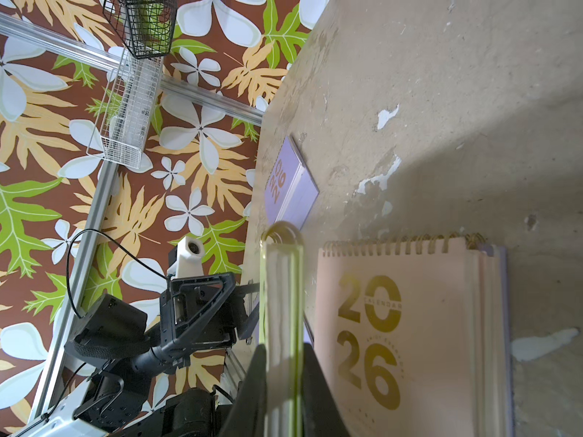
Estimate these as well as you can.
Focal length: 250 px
What's the camera depth reading for the spot at pixel (164, 365)?
(a) 31.6cm (b) 144.6cm (c) 67.6cm

a

What's the camera depth reading for the spot at pixel (522, 393)?
(a) 13.9cm (b) 22.2cm (c) 8.7cm (d) 35.7cm

a

What's the camera depth reading for the spot at pixel (135, 370)?
(a) 14.4cm (b) 6.5cm (c) 31.6cm

c

What's the camera depth reading for the spot at pixel (242, 137)?
(a) 193.5cm (b) 424.1cm (c) 929.9cm (d) 88.2cm

d

What's the camera depth reading for the spot at pixel (544, 34)?
(a) 29.9cm (b) 15.8cm

b

What's the camera depth reading for the spot at pixel (113, 284)?
(a) 102.2cm (b) 162.0cm (c) 64.4cm (d) 40.6cm

c

